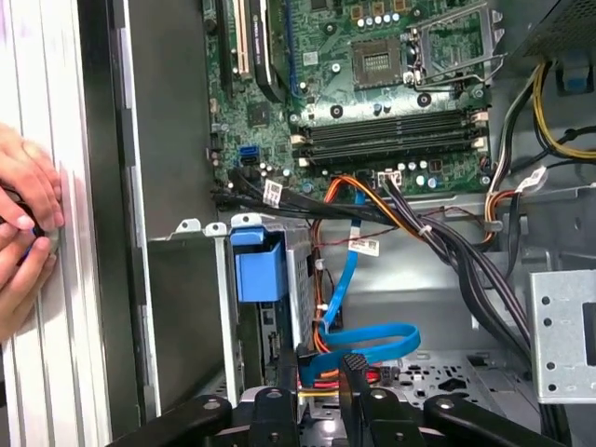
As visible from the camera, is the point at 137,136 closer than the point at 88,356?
Yes

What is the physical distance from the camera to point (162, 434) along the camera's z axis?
0.306 feet

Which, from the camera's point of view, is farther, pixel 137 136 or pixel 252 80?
pixel 252 80

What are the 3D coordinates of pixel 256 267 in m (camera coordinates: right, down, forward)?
(-0.021, 0.022, 0.200)

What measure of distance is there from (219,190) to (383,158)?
0.143 m

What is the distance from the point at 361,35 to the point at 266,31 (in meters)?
0.099

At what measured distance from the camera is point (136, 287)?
202 mm

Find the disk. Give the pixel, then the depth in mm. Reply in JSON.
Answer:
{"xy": [258, 265], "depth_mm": 200}

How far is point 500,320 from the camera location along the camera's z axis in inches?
8.17

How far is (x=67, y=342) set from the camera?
0.412 metres

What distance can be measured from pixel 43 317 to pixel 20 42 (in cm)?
31.7

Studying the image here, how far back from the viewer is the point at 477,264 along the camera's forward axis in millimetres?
244

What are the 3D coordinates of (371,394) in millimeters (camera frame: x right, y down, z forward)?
(24, 52, 115)

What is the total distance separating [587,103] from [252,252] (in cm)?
30.2

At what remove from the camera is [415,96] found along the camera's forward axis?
1.040ft

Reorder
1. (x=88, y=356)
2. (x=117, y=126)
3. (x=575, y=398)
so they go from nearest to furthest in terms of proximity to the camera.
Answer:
(x=575, y=398)
(x=117, y=126)
(x=88, y=356)

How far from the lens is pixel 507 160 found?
29.9cm

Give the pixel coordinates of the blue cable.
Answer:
[358,340]

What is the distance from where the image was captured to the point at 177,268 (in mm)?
275
